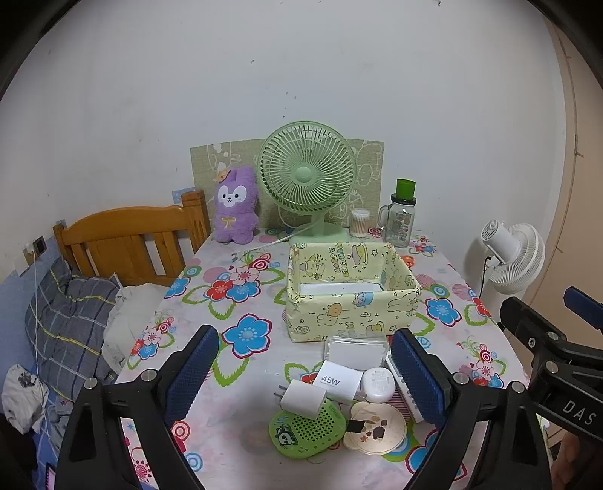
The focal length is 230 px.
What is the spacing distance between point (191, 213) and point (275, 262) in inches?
13.55

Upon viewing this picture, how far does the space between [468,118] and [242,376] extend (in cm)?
96.3

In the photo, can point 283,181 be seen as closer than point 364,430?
No

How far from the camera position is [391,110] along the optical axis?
1.806ft

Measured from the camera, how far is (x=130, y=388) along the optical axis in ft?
0.183

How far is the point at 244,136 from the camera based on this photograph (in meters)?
0.597

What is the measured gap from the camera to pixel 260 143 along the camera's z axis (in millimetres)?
610

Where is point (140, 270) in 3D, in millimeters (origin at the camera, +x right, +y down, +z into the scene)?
(-685, 31, 796)

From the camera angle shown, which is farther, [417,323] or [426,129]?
[426,129]

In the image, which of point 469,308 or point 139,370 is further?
point 469,308

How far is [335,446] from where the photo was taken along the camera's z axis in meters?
0.212

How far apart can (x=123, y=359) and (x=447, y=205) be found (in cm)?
110.8

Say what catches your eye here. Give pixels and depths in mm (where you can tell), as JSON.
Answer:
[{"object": "white oval case", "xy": [378, 385], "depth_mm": 263}, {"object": "beige round bear-eared disc", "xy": [375, 428], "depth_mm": 221}, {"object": "clear plastic packet", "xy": [356, 349]}]

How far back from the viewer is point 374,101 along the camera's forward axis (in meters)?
0.540

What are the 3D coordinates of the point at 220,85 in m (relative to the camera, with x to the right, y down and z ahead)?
(-0.247, -0.525, 0.502)

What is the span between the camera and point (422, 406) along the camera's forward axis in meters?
0.071

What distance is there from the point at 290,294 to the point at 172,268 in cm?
68.7

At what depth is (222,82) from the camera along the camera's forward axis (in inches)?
19.59
